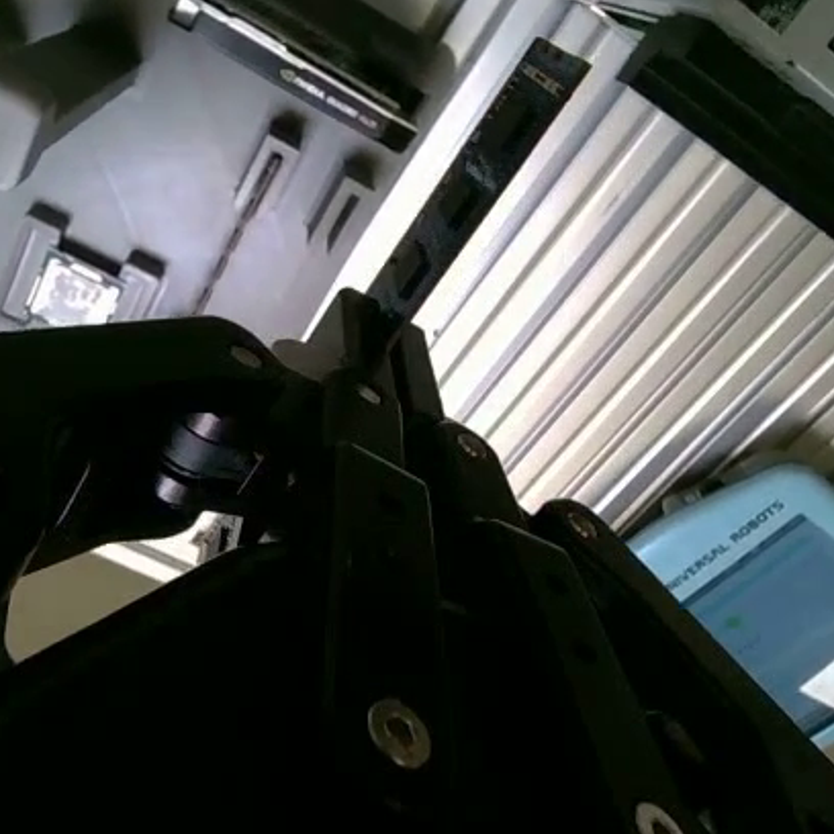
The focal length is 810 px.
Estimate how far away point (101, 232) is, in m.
0.362
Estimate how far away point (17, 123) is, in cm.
20.7
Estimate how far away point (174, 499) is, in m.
0.103
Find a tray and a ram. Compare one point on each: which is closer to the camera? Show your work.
Tray: at (152, 156), depth ≈ 34.6 cm
Ram: at (487, 176), depth ≈ 13.6 cm
Depths: 13.6 < 34.6
Answer: ram
